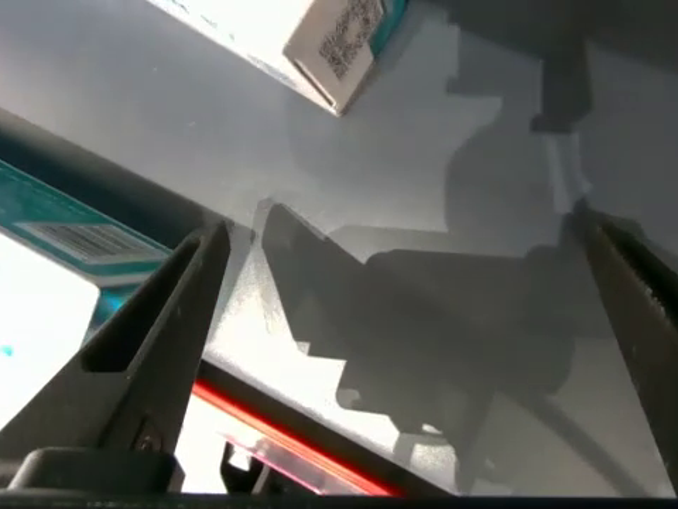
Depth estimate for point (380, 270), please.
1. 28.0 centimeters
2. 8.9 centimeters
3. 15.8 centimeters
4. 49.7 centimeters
3. 15.8 centimeters

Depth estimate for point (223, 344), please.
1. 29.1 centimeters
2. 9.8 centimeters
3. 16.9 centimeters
3. 16.9 centimeters

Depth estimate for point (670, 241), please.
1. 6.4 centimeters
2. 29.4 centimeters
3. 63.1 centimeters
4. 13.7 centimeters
4. 13.7 centimeters

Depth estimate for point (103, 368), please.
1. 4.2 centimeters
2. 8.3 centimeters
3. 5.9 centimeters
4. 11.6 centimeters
2. 8.3 centimeters

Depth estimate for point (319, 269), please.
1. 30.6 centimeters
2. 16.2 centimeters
2. 16.2 centimeters

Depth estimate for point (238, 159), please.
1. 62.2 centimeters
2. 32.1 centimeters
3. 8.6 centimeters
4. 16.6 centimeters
4. 16.6 centimeters

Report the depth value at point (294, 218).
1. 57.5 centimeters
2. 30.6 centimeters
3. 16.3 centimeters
3. 16.3 centimeters

